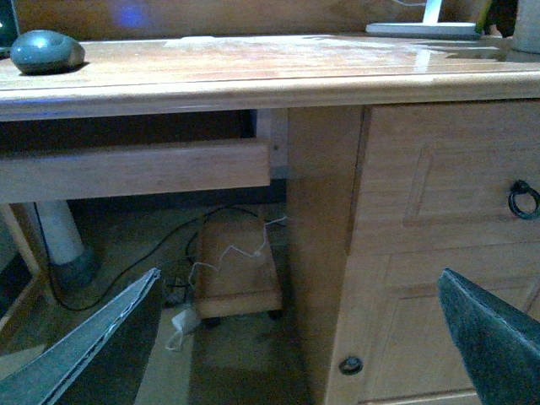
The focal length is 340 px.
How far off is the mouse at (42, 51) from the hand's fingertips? Approximately 39.5 cm.
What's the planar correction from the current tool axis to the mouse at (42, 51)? Left by 24.7 cm and up by 3.6 cm.
